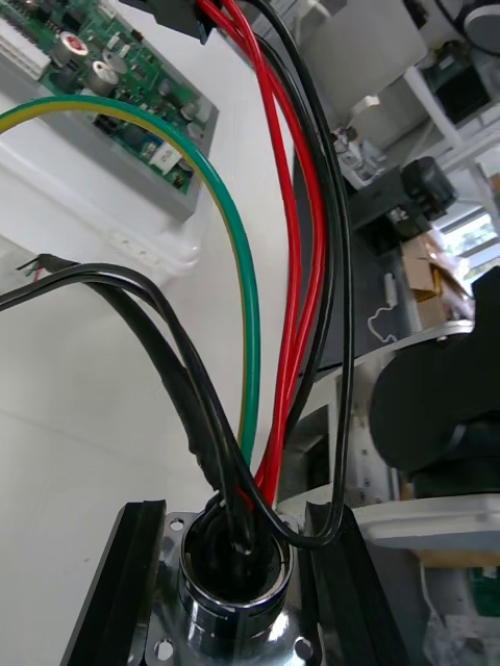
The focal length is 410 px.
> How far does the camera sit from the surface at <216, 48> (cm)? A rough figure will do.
About 78 cm from the camera.
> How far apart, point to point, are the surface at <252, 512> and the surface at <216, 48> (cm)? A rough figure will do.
90 cm
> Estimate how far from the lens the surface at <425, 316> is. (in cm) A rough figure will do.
About 307 cm.
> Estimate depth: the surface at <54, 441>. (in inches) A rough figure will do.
Around 12 in.
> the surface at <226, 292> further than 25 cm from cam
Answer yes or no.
yes
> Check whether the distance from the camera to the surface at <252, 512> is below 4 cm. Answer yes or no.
no
